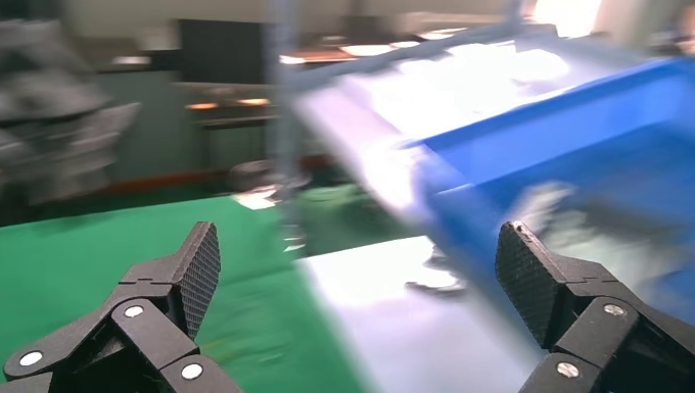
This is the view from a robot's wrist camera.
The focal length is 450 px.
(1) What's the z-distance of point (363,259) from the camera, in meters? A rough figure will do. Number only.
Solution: 1.00
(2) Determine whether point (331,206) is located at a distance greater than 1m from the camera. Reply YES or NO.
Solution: YES.
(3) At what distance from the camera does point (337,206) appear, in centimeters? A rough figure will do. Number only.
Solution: 277
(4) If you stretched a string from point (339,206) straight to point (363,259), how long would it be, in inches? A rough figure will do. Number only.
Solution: 70
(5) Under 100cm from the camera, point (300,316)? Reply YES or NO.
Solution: YES.
